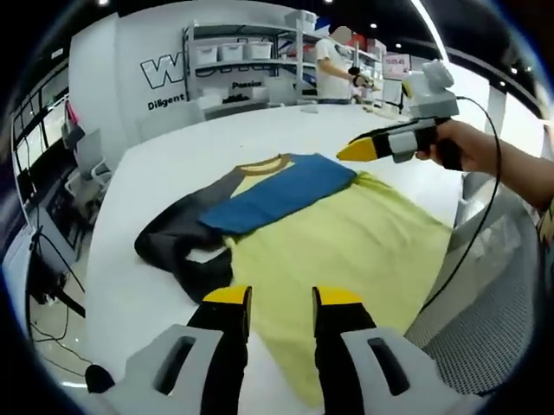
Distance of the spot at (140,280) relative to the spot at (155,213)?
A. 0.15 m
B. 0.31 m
A
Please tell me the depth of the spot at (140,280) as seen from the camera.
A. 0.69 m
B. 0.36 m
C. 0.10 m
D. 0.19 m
D
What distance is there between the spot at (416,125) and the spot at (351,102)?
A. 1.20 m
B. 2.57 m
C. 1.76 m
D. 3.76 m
C
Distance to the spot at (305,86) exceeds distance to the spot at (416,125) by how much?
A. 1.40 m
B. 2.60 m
B
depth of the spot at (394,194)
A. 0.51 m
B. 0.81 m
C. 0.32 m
C
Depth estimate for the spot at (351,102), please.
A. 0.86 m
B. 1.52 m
B
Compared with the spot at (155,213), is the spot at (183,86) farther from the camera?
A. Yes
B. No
A
